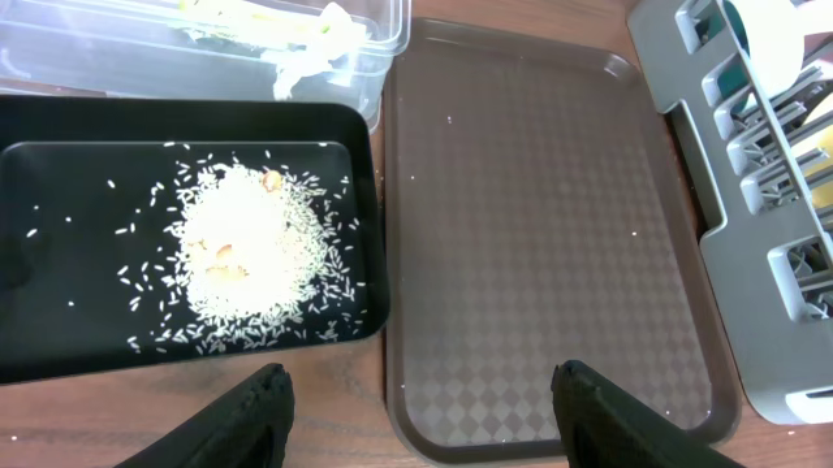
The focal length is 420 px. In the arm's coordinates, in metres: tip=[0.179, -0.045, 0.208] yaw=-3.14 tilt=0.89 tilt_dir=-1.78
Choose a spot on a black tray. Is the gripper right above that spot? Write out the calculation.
Black tray: pixel (80, 143)
Spot straight below the gripper: (337, 406)
Gap right in the image ≈ -0.206 m
Gap up in the image ≈ 0.177 m
Image right, in the arm's axes = (cos(yaw), sin(yaw)) = (cos(-3.14), sin(-3.14)) = (-1.000, -0.002)
Image up, in the arm's axes = (-sin(yaw), cos(yaw)) = (0.002, -1.000)
Move = gap right × image right + gap up × image up = -0.206 × (-1.000, -0.002) + 0.177 × (0.002, -1.000) = (0.206, -0.177) m
Target = tip + move = (0.179, -0.045) + (0.206, -0.177) = (0.385, -0.222) m
Distance to move = √(0.206² + (-0.177)²) = 0.272 m
Lined up (within 0.02 m)? 0.272 ≥ 0.02, so no
